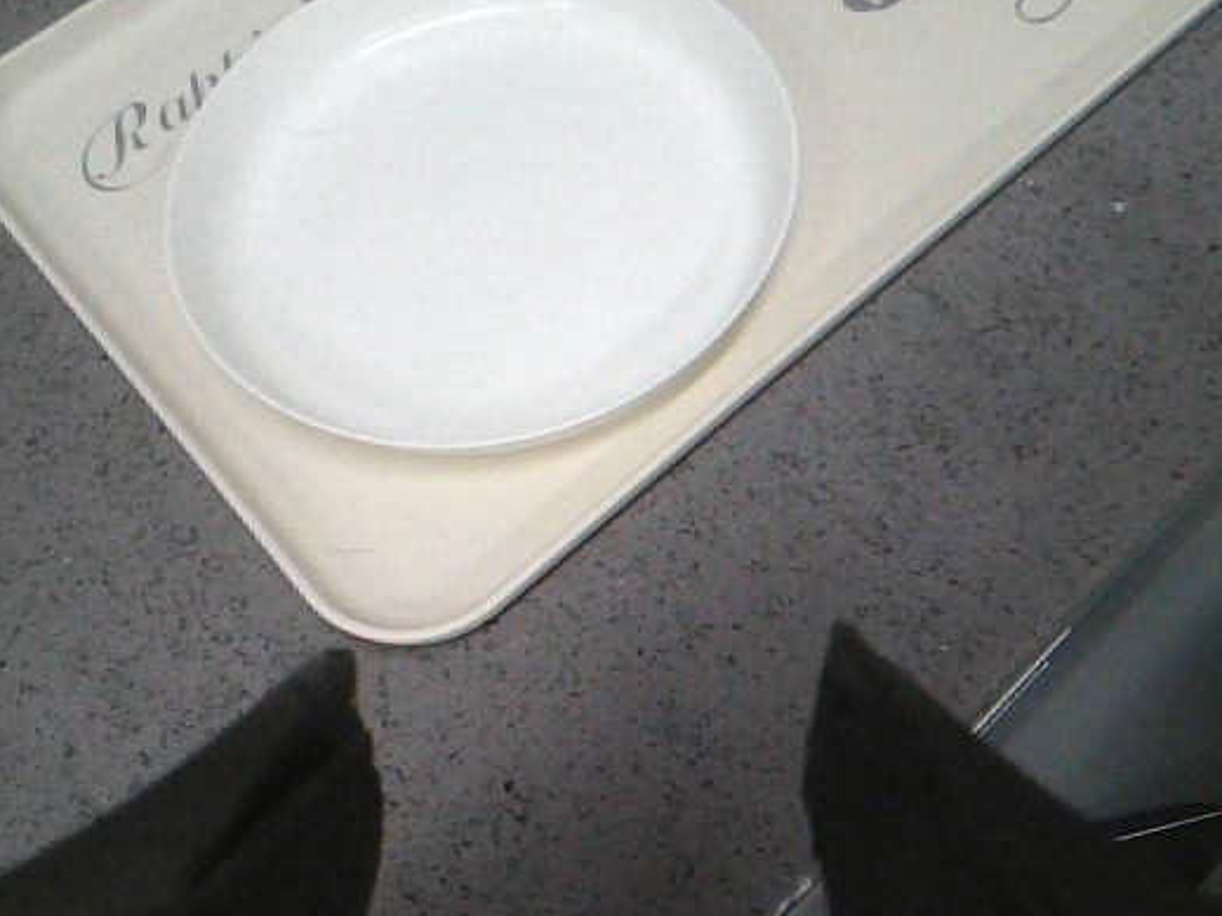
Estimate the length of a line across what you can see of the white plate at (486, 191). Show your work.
True size ~ 18.1 cm
Edge pixels: (168, 204), (794, 204)
Apparent size = 794 - 168 = 626 px
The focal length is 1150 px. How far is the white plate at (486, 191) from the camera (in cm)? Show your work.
Depth = focal length * true size / apparent size = 1150 * 18.1 / 626 = 33.3 cm
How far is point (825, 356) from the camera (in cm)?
31.7
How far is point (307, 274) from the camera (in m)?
0.345
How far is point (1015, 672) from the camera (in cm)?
27.2
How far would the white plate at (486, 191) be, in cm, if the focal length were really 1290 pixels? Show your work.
Depth = focal length * true size / apparent size = 1290 * 18.1 / 626 = 37.3 cm
